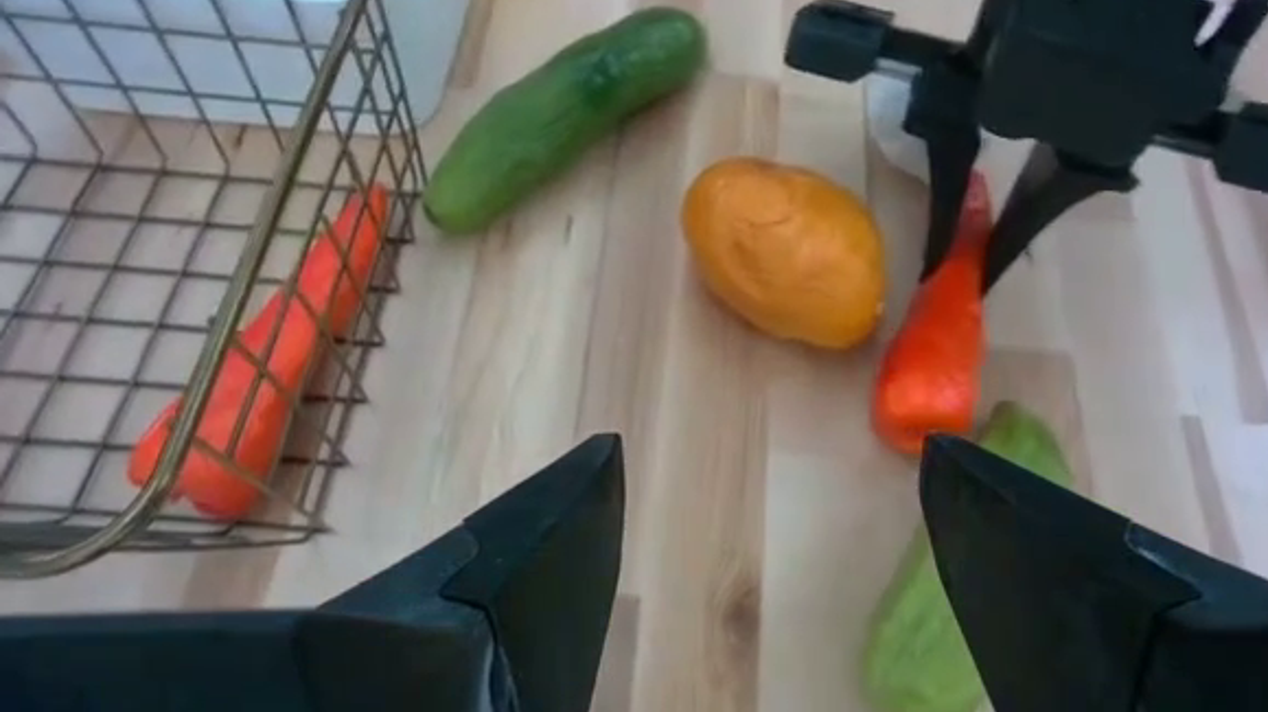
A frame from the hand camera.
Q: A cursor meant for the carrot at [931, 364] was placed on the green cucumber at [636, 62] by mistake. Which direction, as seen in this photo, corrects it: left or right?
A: Right.
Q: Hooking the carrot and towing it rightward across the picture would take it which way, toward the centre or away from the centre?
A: Away from the centre.
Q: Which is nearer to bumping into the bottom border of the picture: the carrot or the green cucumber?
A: The carrot.
